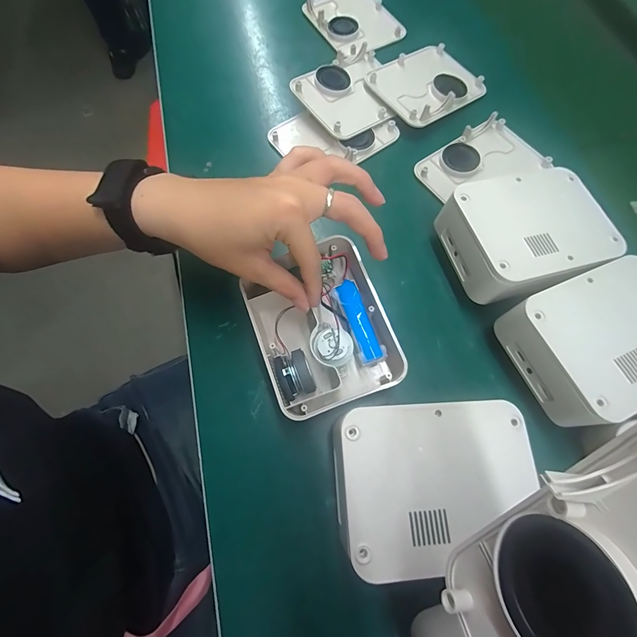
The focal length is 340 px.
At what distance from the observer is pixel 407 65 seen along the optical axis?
1.328 ft

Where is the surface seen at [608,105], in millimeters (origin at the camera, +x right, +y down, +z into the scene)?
(416, -306, 484)

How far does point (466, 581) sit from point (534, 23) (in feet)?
2.436

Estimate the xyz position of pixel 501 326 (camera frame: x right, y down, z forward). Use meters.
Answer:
(0.148, 0.007, 0.274)

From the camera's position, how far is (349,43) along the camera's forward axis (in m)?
0.432

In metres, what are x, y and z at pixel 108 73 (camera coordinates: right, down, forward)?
(-0.922, -1.075, 1.481)

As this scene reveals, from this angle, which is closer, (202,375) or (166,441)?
(202,375)

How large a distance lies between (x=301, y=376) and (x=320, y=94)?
1.050ft

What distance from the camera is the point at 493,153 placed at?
0.370m

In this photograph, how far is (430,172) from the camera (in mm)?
359

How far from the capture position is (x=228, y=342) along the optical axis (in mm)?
307

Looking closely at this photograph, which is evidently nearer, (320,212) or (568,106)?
(320,212)

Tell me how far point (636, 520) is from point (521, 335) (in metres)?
0.179

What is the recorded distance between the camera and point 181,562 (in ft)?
1.092

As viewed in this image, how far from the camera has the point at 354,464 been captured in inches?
8.42

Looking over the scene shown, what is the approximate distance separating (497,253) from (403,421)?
5.83 inches

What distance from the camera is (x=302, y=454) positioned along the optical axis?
280mm

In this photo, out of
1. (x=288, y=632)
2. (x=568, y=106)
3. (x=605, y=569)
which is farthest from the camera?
(x=568, y=106)

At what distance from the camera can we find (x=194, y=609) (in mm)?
343

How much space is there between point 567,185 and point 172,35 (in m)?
0.524

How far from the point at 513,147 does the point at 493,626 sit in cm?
42.1

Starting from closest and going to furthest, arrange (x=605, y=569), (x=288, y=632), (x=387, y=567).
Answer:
(x=605, y=569) < (x=387, y=567) < (x=288, y=632)

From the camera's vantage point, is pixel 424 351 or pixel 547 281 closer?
pixel 547 281
